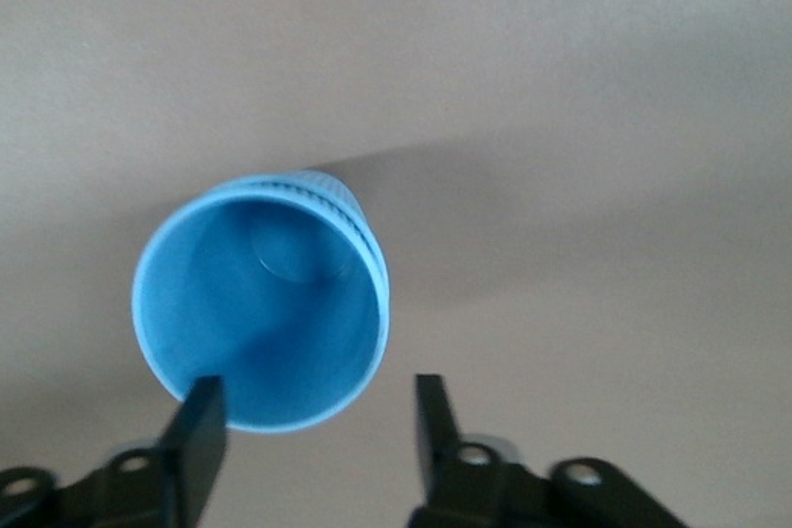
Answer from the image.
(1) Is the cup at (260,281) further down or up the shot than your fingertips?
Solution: up
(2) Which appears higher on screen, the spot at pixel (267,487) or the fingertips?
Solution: the fingertips
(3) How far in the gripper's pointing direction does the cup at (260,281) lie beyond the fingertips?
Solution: approximately 125mm
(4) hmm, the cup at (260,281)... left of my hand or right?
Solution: left
